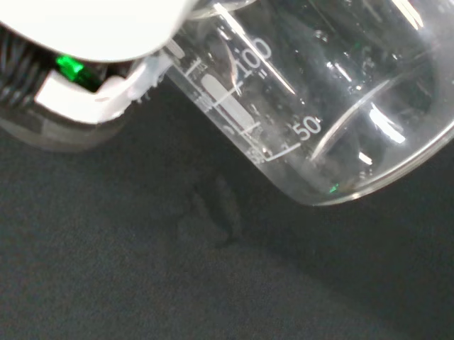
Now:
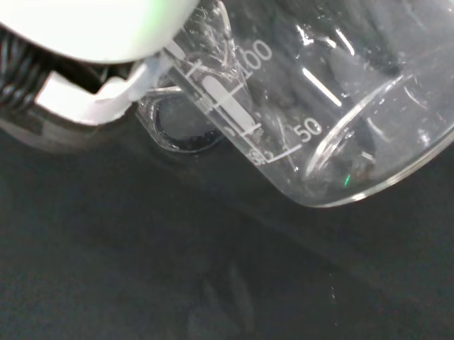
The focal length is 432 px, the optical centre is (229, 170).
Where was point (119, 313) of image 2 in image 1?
[107, 222]
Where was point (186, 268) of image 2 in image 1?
[175, 179]
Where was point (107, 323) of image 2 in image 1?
[96, 231]
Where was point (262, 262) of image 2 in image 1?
[250, 175]
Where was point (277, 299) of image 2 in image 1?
[263, 209]
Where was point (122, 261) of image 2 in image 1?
[106, 171]
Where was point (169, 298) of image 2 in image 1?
[158, 208]
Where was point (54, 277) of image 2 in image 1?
[32, 186]
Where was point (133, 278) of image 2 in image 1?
[119, 189]
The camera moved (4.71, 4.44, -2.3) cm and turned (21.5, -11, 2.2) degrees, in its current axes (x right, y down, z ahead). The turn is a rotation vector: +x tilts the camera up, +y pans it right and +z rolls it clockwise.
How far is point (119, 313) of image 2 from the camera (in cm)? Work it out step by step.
In image 1: (107, 222)
Lens distortion: small
With the camera's turn undone = (107, 222) rotated by (-21.5, 11, -2.2) degrees = (190, 402)
Parallax in y = 402 - 313 = 89 px
Pixels from centre = 402 - 170 = 232 px
Depth = (focal length · move down - pixels from centre · move ahead) / parallax = (432 · 4.44 - 232 · (-2.3)) / 89 = (1918.08 - (-533.6)) / 89 = 2451.68 / 89 = 27.5 cm
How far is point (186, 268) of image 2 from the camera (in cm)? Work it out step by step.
In image 1: (175, 179)
Lens distortion: small
With the camera's turn undone = (175, 179) rotated by (-21.5, 11, -2.2) degrees = (262, 351)
Parallax in y = 351 - 268 = 83 px
Pixels from centre = 351 - 170 = 181 px
Depth = (focal length · move down - pixels from centre · move ahead) / parallax = (432 · 4.44 - 181 · (-2.3)) / 83 = (1918.08 - (-416.3)) / 83 = 2334.38 / 83 = 28.1 cm
